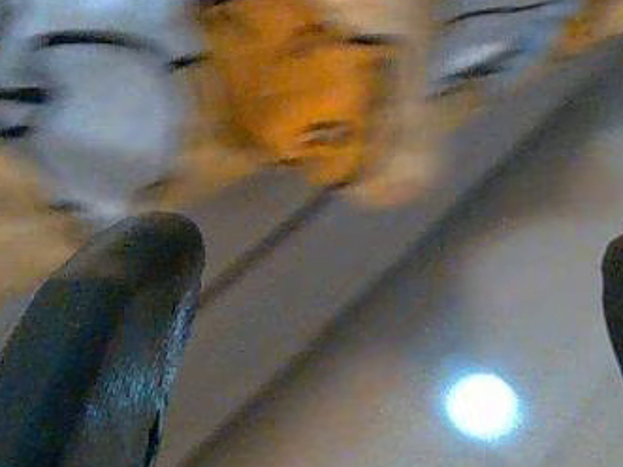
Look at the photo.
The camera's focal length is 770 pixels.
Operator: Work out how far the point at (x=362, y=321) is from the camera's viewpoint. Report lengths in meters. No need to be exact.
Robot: Approx. 0.87 meters
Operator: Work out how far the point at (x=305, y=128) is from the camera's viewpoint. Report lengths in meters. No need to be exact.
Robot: Approx. 0.42 meters
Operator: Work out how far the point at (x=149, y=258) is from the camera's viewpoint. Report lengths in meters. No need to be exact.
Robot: Approx. 0.09 meters
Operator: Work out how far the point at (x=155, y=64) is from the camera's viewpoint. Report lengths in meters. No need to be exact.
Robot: Approx. 0.38 meters
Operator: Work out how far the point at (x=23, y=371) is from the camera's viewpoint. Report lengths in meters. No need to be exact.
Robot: Approx. 0.07 meters
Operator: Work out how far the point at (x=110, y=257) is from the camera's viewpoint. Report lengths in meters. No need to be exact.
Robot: Approx. 0.09 meters
